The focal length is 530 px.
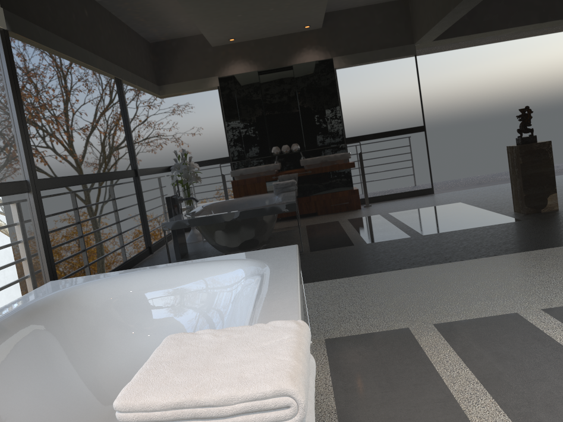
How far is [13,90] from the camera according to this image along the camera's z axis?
3.80 meters

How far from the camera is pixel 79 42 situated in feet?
12.4

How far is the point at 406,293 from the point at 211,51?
2147mm

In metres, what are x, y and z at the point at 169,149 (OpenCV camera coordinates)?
(-0.83, -0.45, 3.86)

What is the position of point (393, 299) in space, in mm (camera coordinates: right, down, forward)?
(680, 538, 3228)

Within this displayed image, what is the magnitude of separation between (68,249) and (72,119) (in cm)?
97

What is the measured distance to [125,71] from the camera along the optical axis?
3.80 metres

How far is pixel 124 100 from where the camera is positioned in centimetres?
382

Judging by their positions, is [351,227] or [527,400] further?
[351,227]

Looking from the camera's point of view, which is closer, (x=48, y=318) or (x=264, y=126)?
(x=48, y=318)

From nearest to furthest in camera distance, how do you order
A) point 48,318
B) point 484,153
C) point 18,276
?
point 48,318
point 484,153
point 18,276

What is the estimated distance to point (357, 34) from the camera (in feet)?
12.3

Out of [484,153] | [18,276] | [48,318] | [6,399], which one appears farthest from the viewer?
[18,276]

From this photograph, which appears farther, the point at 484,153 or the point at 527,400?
the point at 484,153

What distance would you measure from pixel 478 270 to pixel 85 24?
10.7ft

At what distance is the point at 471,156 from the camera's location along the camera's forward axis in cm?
381

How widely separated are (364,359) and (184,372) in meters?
1.65

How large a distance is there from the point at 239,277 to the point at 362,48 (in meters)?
2.11

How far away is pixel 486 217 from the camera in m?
3.85

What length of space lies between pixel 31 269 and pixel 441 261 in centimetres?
557

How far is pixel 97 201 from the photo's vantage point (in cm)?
391

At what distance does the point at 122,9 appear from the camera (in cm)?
376

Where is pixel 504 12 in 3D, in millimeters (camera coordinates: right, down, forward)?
(1554, -1387, 3695)
